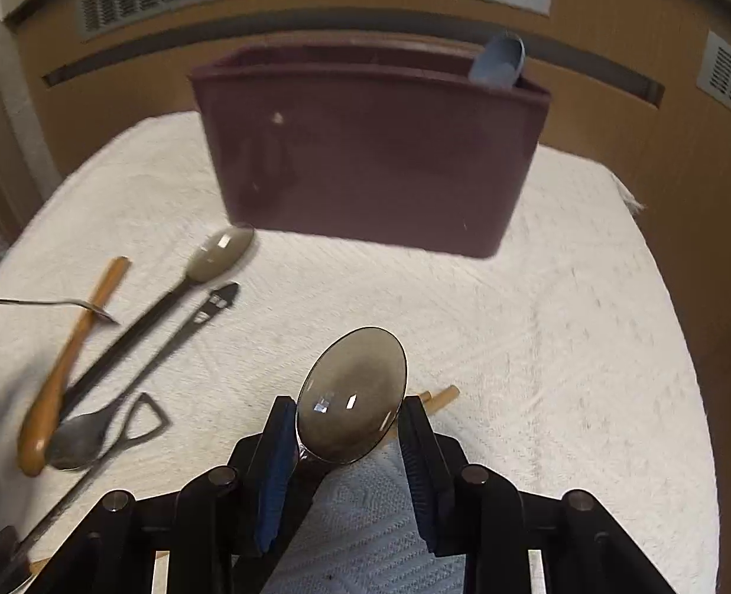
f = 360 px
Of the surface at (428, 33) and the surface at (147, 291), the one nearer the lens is the surface at (147, 291).
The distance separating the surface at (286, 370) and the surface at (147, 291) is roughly 10.3 cm.
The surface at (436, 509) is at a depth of 7.0 cm.
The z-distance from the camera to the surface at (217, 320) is 17.5 cm.
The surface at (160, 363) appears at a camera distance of 15.6 cm.
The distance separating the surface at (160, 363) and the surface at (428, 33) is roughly 36.9 cm.
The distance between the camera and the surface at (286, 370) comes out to 15.9 cm.
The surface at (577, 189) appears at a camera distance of 28.3 cm.
